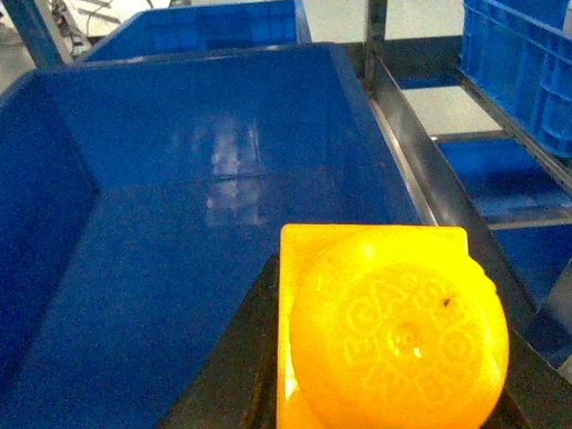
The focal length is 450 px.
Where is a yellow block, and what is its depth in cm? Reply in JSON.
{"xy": [393, 333], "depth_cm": 6.1}
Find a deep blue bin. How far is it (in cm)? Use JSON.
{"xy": [541, 73], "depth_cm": 61.9}
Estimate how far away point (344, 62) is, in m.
0.470
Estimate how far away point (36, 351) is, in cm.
40.4
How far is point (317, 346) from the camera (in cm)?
6.2
